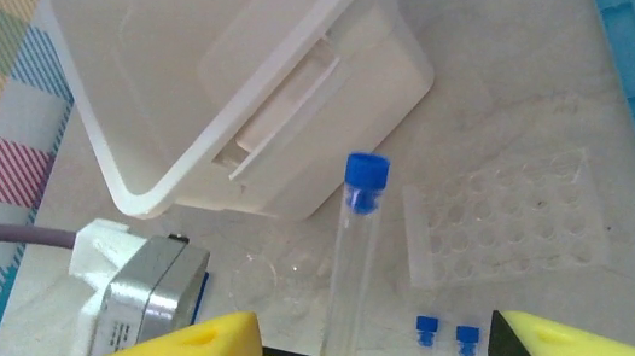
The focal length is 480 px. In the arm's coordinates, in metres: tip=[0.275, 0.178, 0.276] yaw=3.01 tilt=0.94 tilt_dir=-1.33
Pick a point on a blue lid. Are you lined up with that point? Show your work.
Blue lid: pixel (366, 170)
Spot straight below the gripper: (557, 346)
Offset right in the image ~ -0.028 m
Offset up in the image ~ 0.056 m
Image right, in the arm's axes = (cos(yaw), sin(yaw)) = (cos(3.01), sin(3.01)) = (-0.991, 0.131)
Image up, in the arm's axes = (-sin(yaw), cos(yaw)) = (-0.131, -0.991)
Move = offset right * image right + offset up * image up = -0.028 * (-0.991, 0.131) + 0.056 * (-0.131, -0.991) = (0.020, -0.059) m
New position = tip + move = (0.275, 0.178) + (0.020, -0.059) = (0.295, 0.119) m
Length of the move = sqrt(0.020**2 + (-0.059)**2) = 0.062 m
Lined up (within 0.02 m)? 0.062 >= 0.02, so no
